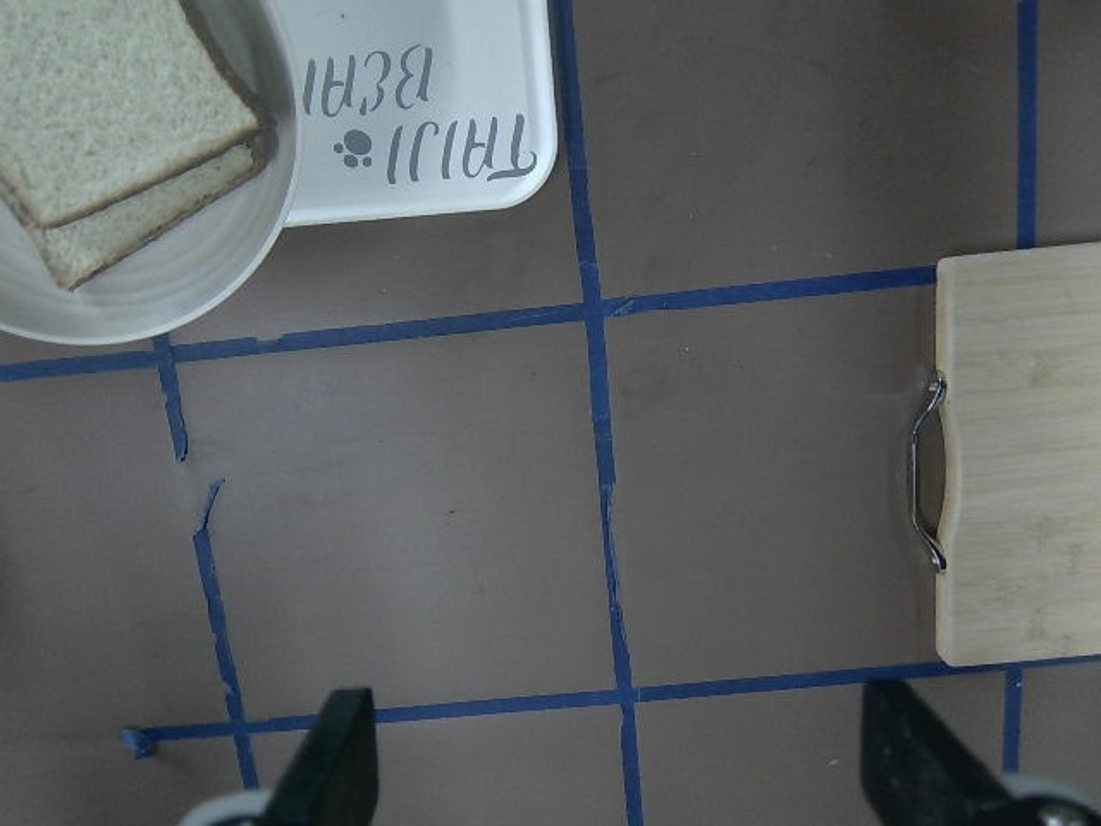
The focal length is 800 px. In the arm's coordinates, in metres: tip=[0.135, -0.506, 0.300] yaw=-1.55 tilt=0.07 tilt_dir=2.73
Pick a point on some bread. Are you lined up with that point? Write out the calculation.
Bread: pixel (128, 121)
Going straight down, the gripper lands at: (591, 432)
Error right in the image ≈ -0.183 m
Error up in the image ≈ 0.152 m
Image right, in the arm's axes = (cos(yaw), sin(yaw)) = (cos(-1.55), sin(-1.55)) = (0.021, -1.000)
Image up, in the arm's axes = (-sin(yaw), cos(yaw)) = (1.000, 0.021)
Move = error right × image right + error up × image up = -0.183 × (0.021, -1.000) + 0.152 × (1.000, 0.021) = (0.148, 0.186) m
New position = tip + move = (0.135, -0.506) + (0.148, 0.186) = (0.283, -0.320) m
Length of the move = √(0.148² + 0.186²) = 0.238 m
Lined up (within 0.02 m)? 0.238 ≥ 0.02, so no
